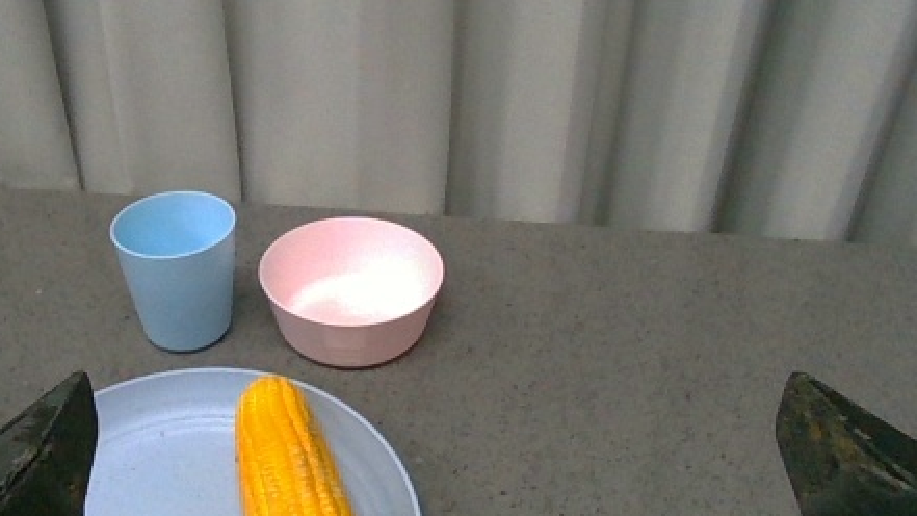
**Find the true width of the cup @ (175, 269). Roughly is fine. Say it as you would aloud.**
seven centimetres

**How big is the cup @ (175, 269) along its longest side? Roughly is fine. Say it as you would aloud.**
ten centimetres

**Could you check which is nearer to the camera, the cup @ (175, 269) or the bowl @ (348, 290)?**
the cup

